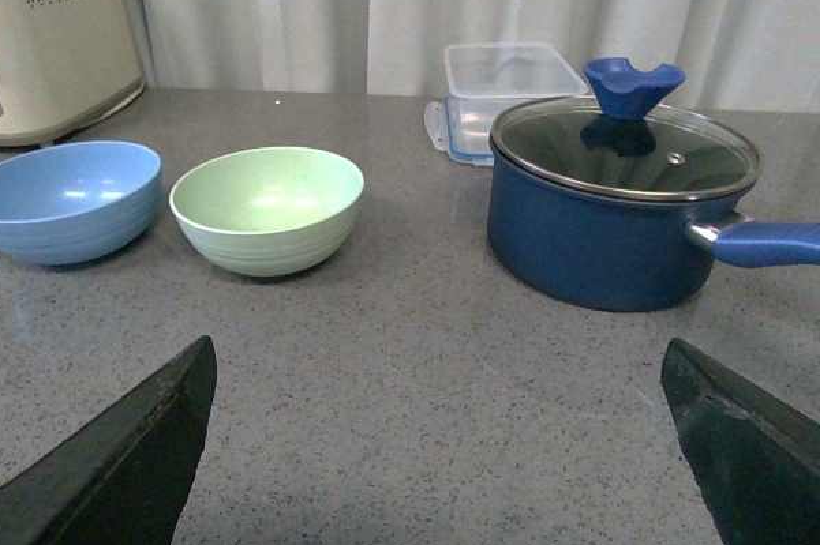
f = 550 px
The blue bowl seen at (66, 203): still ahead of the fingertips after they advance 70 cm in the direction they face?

No

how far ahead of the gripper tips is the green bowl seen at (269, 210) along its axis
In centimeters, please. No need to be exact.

Around 30 cm

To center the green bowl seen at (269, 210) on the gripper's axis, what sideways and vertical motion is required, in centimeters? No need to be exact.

Left: 10 cm and down: 13 cm

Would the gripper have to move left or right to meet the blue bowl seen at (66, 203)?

Left

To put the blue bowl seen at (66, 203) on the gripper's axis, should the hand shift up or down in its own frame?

Down

